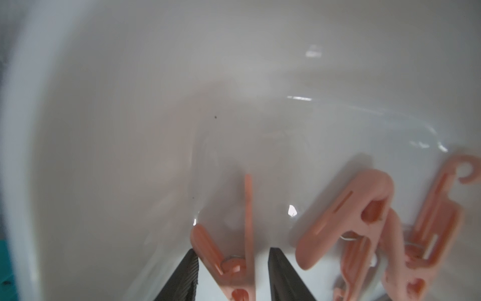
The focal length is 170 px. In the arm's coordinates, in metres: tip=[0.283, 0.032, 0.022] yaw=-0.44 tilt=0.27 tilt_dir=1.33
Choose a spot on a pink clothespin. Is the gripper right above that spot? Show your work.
Pink clothespin: at (234, 262)
Where the gripper would land: (234, 255)
Error right in the picture ≈ 0.000 m
Error up in the picture ≈ -0.002 m
Picture right, in the arm's axes = (cos(yaw), sin(yaw)) = (cos(-0.44), sin(-0.44)) = (0.905, -0.426)
Picture up, in the arm's axes = (-sin(yaw), cos(yaw)) = (0.426, 0.905)
Move = error right × picture right + error up × picture up = 0.000 × (0.905, -0.426) + (-0.002) × (0.426, 0.905) = (-0.001, -0.002) m
Target = tip + move = (0.283, 0.032) + (-0.001, -0.002) = (0.282, 0.030) m
Length of the move = √((-0.001)² + (-0.002)²) = 0.002 m
Lined up (within 0.02 m)? 0.002 < 0.02, so yes
